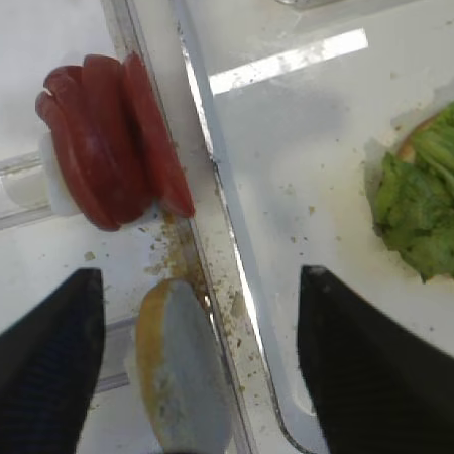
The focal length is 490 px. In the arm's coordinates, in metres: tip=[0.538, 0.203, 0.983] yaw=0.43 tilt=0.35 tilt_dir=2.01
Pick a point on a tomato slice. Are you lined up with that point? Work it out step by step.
Tomato slice: at (163, 168)
Going straight down, the gripper lands at: (199, 231)
Error right in the picture ≈ -0.015 m
Error up in the picture ≈ 0.033 m
Picture right, in the arm's axes = (cos(yaw), sin(yaw)) = (cos(0.43), sin(0.43)) = (0.909, 0.417)
Picture up, in the arm's axes = (-sin(yaw), cos(yaw)) = (-0.417, 0.909)
Move = error right * picture right + error up * picture up = -0.015 * (0.909, 0.417) + 0.033 * (-0.417, 0.909) = (-0.027, 0.024) m
New position = tip + move = (0.538, 0.203) + (-0.027, 0.024) = (0.511, 0.227) m
Length of the move = sqrt((-0.027)^2 + 0.024^2) = 0.036 m
Lined up (within 0.02 m)? 0.036 >= 0.02, so no
